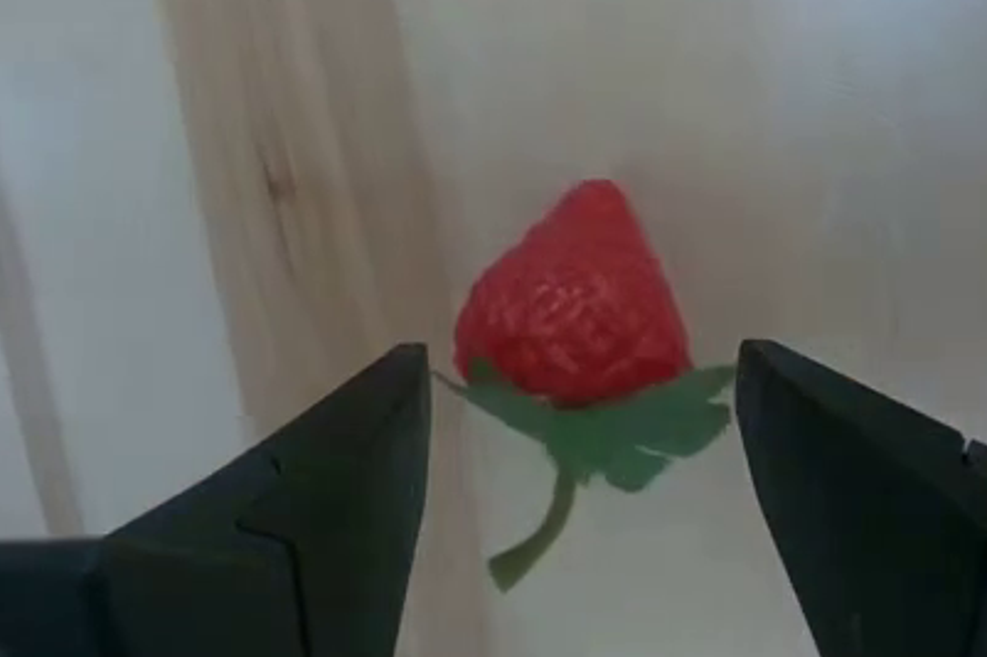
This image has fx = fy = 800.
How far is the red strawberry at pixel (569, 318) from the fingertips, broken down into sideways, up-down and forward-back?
0.3 cm left / 1.1 cm up / 0.6 cm back
